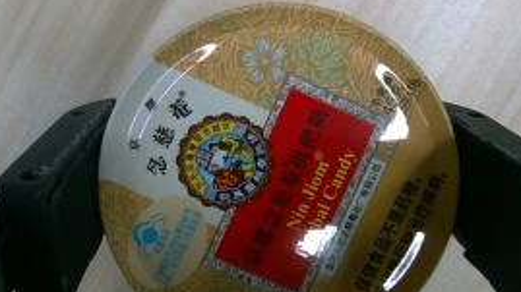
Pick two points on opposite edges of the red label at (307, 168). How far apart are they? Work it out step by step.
Physical size ≈ 3.5 cm
Edge pixels: (257, 275), (336, 109)
Size in the image = √((336 − 257)² + (275 − 109)²) = 184 px
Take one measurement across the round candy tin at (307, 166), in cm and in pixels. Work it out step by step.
Physical size ≈ 6.7 cm
Edge pixels: (101, 166), (456, 166)
Size in the image = 456 − 101 = 355 px
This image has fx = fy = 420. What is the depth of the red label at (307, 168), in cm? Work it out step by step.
Depth = focal length × physical size / size in the image = 420 × 3.5 / 184 = 8.0 cm
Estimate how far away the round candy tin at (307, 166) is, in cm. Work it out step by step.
Depth = focal length × physical size / size in the image = 420 × 6.7 / 355 = 7.9 cm
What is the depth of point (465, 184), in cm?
8.3
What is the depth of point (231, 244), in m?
0.08
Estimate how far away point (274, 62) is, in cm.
7.7
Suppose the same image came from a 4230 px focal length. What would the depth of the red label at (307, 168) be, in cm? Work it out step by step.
Depth = focal length × physical size / size in the image = 4230 × 3.5 / 184 = 80.5 cm
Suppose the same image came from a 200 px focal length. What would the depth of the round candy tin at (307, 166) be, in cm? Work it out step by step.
Depth = focal length × physical size / size in the image = 200 × 6.7 / 355 = 3.8 cm
